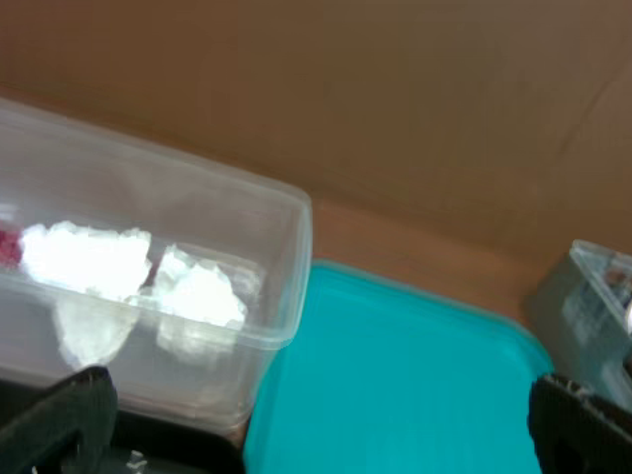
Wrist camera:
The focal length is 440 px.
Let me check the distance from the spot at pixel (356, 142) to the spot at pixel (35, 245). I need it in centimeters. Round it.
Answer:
40 cm
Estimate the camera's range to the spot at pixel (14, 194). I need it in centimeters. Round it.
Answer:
42 cm
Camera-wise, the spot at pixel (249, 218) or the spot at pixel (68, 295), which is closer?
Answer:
the spot at pixel (68, 295)
